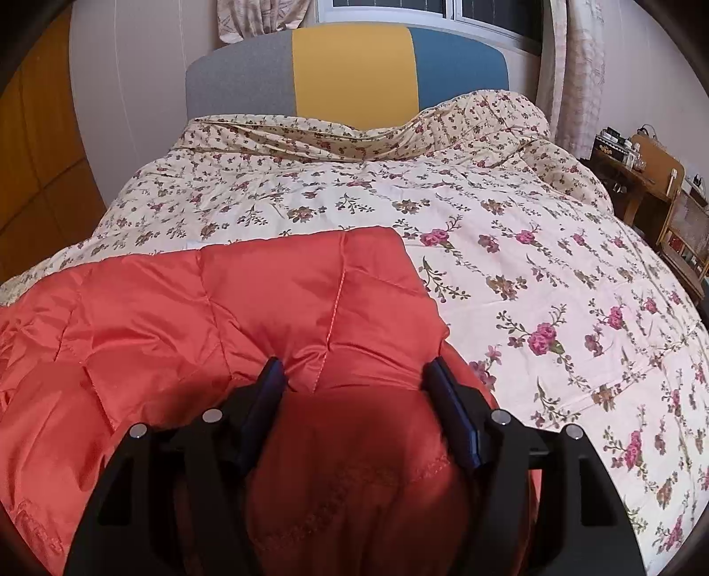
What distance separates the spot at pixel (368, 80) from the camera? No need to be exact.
~25in

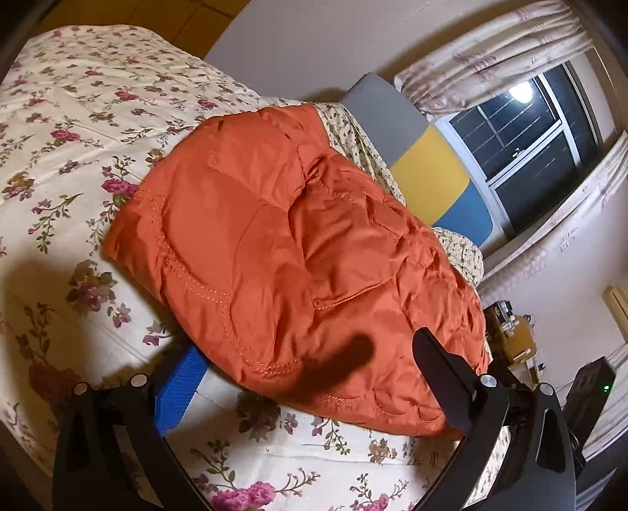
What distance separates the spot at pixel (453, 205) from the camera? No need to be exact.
~44in

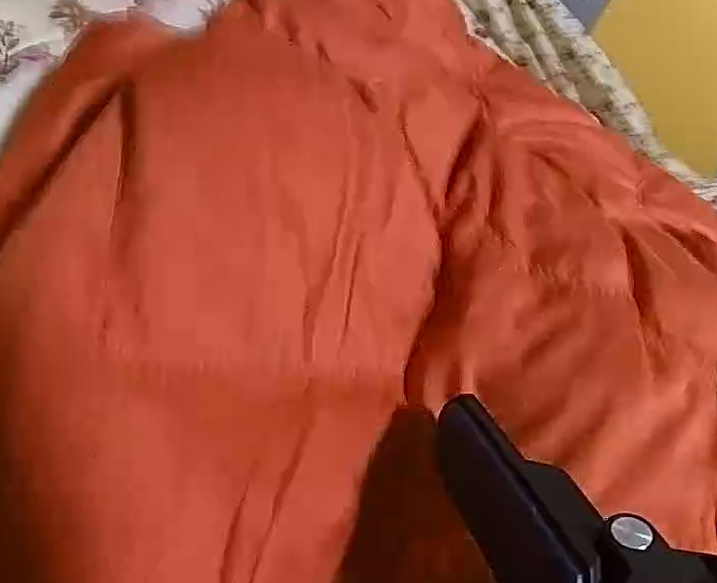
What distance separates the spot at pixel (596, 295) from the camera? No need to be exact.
~7in

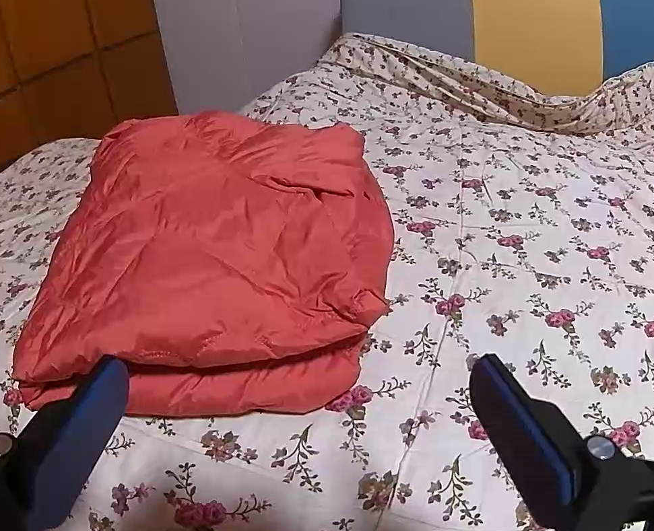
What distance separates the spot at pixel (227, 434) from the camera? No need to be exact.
~10in

